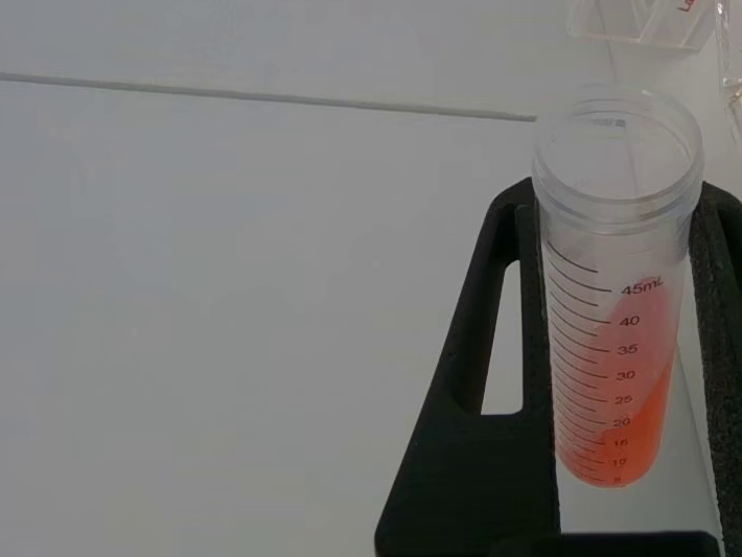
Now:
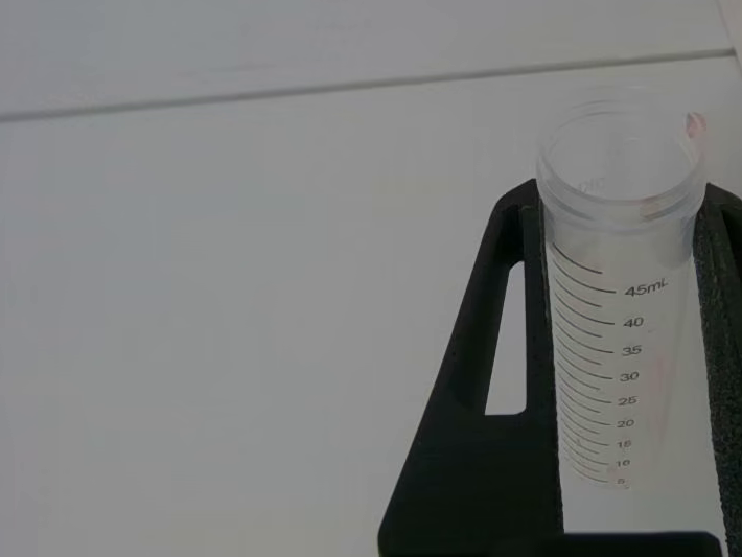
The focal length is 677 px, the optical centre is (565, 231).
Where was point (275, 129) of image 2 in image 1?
[138, 123]
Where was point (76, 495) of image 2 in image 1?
out of view
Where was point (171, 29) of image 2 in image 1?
[44, 7]
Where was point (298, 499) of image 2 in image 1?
[65, 531]
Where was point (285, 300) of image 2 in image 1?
[106, 302]
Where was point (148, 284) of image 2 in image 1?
out of view
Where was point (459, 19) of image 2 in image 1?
[360, 51]
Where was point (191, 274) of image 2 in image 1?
out of view
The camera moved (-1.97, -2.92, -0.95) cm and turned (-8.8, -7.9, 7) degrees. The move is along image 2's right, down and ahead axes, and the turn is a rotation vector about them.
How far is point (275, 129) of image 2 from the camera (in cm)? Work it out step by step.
Match in image 1: (138, 123)
Lens distortion: small
Corrected for the turn = (138, 123) rotated by (8.8, 7.9, -7) degrees = (233, 71)
Shift in y = 71 − 129 = -58 px
Pixels from centre = 71 − 231 = -160 px
Depth = (focal length × move down − pixels from centre × move ahead) / shift = (677 × (-2.92) − (-160) × (-0.95)) / (-58) = (-1976.84 − 152) / (-58) = -2128.84 / (-58) = 36.7 cm
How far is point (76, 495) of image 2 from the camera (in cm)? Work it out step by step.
Match in image 1: out of view, so can't triangulate
Depth ≈ 30.4 cm
